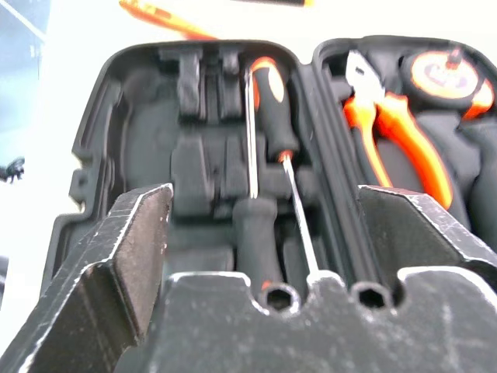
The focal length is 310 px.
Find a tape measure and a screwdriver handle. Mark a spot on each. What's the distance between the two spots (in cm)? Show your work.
Tape measure: pixel (439, 78), depth ≈ 22.0 cm
Screwdriver handle: pixel (272, 102), depth ≈ 20.2 cm
Offset across the image ≈ 12.3 cm
Depth offset = 22.0 - 20.2 = 1.8 cm
Distance = √(offset across the image² + depth offset²) = √(12.3² + 1.8²) = 12.4 cm
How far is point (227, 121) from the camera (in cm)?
21.3
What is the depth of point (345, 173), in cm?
17.3
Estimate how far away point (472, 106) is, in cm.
21.0
